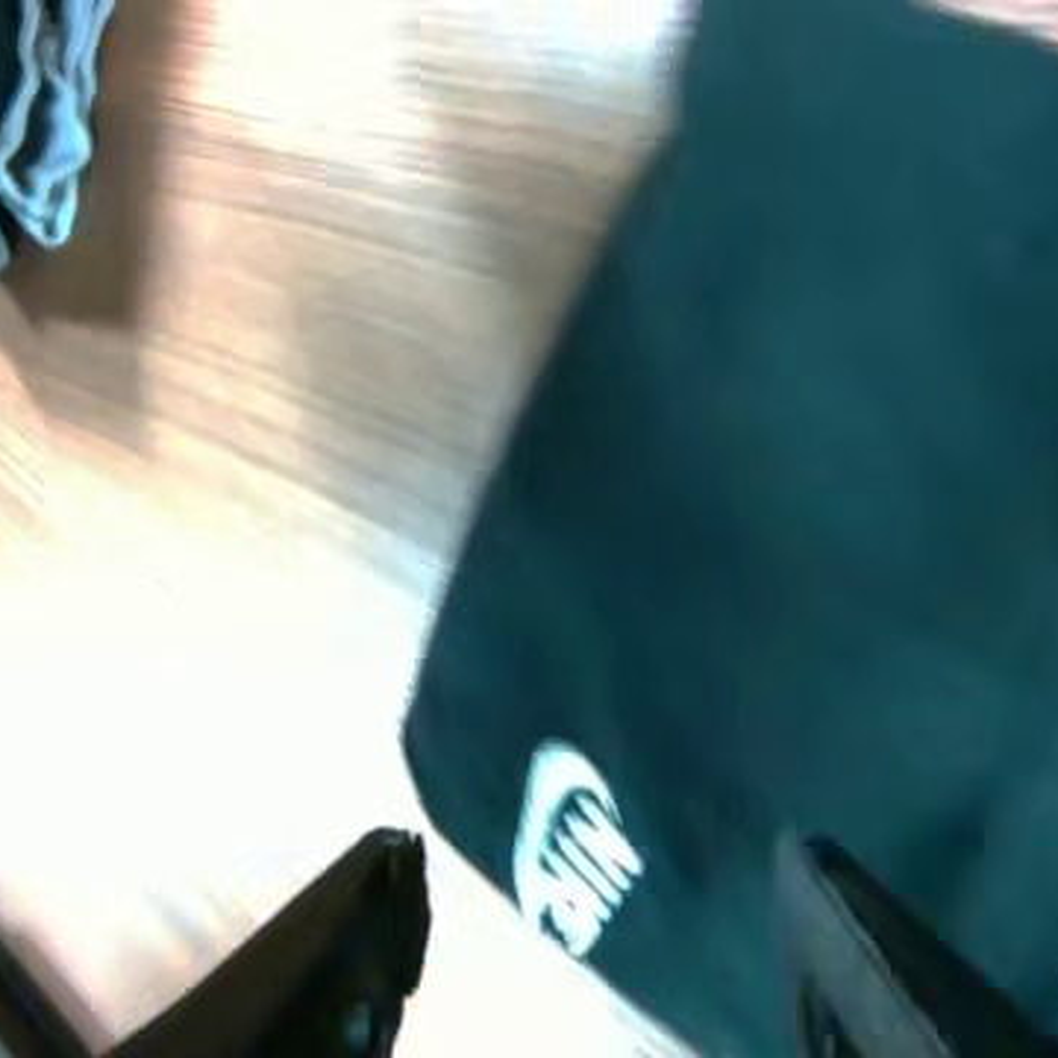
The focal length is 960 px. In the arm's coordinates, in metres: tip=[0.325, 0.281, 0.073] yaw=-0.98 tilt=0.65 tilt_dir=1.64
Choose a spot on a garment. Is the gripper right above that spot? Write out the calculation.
Garment: at (1003, 562)
Spot straight below the gripper: (842, 700)
Offset right in the image ≈ 0.023 m
Offset up in the image ≈ 0.025 m
Image right, in the arm's axes = (cos(yaw), sin(yaw)) = (cos(-0.98), sin(-0.98)) = (0.557, -0.830)
Image up, in the arm's axes = (-sin(yaw), cos(yaw)) = (0.830, 0.557)
Move = offset right × image right + offset up × image up = 0.023 × (0.557, -0.830) + 0.025 × (0.830, 0.557) = (0.034, -0.005) m
Target = tip + move = (0.325, 0.281) + (0.034, -0.005) = (0.359, 0.276) m
Length of the move = √(0.034² + (-0.005)²) = 0.034 m
Lined up (within 0.02 m)? 0.034 ≥ 0.02, so no
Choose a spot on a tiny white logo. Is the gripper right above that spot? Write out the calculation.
Tiny white logo: at (571, 856)
Spot straight below the gripper: (842, 700)
Offset right in the image ≈ -0.047 m
Offset up in the image ≈ -0.036 m
Image right, in the arm's axes = (cos(yaw), sin(yaw)) = (cos(-0.98), sin(-0.98)) = (0.557, -0.830)
Image up, in the arm's axes = (-sin(yaw), cos(yaw)) = (0.830, 0.557)
Move = offset right × image right + offset up × image up = -0.047 × (0.557, -0.830) + (-0.036) × (0.830, 0.557) = (-0.056, 0.019) m
Target = tip + move = (0.325, 0.281) + (-0.056, 0.019) = (0.269, 0.300) m
Length of the move = √((-0.056)² + 0.019²) = 0.059 m
Lined up (within 0.02 m)? 0.059 ≥ 0.02, so no
